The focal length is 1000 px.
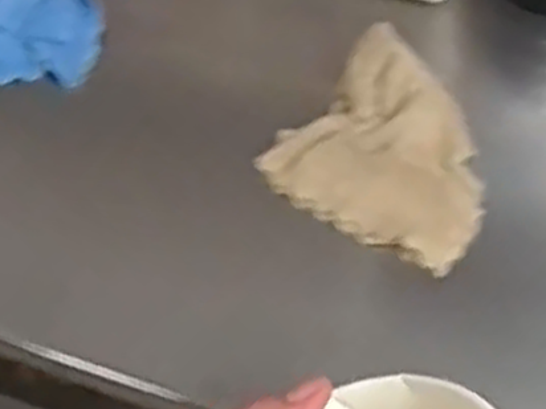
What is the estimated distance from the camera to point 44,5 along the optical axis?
0.638m

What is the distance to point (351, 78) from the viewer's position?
569 millimetres

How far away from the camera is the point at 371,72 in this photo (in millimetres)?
567

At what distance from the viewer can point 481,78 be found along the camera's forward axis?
2.200 ft

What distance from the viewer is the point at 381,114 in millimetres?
550

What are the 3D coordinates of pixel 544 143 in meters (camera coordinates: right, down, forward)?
(0.192, -0.043, 0.700)

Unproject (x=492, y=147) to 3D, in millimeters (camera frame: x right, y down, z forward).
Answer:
(155, -40, 700)

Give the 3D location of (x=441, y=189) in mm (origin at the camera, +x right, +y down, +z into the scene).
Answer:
(90, -8, 531)

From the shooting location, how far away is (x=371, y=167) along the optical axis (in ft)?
1.761

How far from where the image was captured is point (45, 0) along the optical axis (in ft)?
2.090

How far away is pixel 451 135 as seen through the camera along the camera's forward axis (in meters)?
0.546

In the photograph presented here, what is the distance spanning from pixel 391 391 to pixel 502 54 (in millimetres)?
381

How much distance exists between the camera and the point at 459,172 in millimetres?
543
